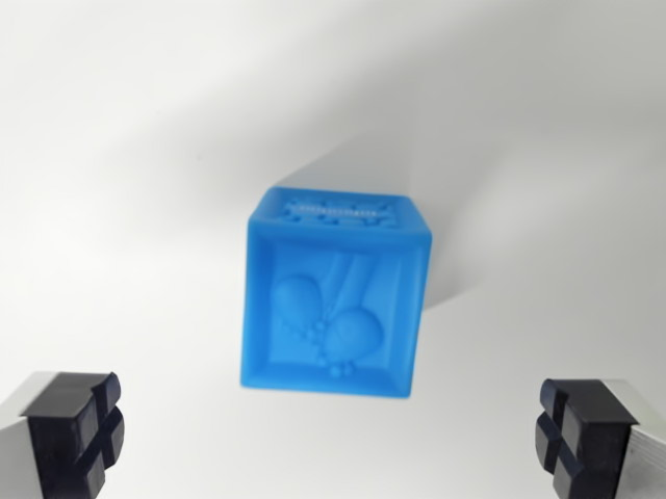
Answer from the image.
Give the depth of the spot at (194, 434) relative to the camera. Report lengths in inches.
about 8.9 inches
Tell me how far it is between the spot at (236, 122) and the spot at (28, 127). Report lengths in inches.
about 2.9 inches
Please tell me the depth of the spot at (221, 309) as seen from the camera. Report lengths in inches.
about 8.2 inches
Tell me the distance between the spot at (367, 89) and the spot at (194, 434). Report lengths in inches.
about 6.2 inches
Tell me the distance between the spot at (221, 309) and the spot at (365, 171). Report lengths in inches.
about 3.1 inches
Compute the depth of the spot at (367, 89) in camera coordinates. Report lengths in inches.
about 7.3 inches
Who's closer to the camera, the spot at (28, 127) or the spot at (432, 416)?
the spot at (28, 127)
